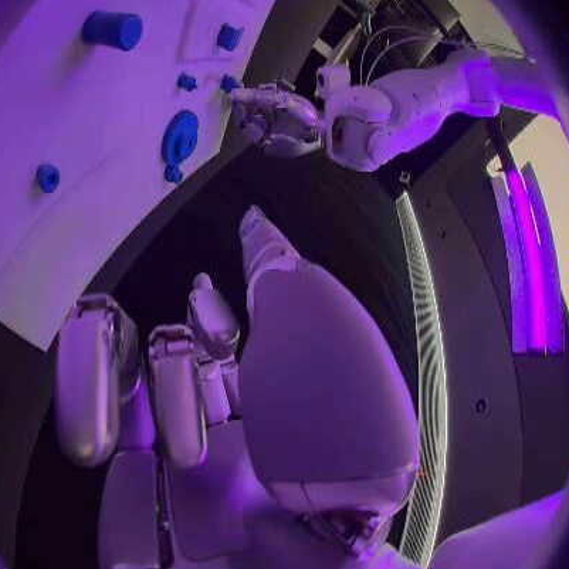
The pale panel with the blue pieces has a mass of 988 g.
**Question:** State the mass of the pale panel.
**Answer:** 988 g

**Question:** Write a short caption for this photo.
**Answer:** Robotic hands near a panel under purple light

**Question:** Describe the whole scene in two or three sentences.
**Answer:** A jointed robotic hand fills the foreground, seen from a wrist camera under purple light. Behind it, another robotic arm and hand reach toward a pale panel with several blue pieces on it. Dark surfaces, a bright striped strip and a glowing purple light are on the right.

**Question:** Could you check which is nearer to the camera, pixel column 111, row 207 or the knob at column 180, row 139?
**Answer:** Pixel column 111, row 207.

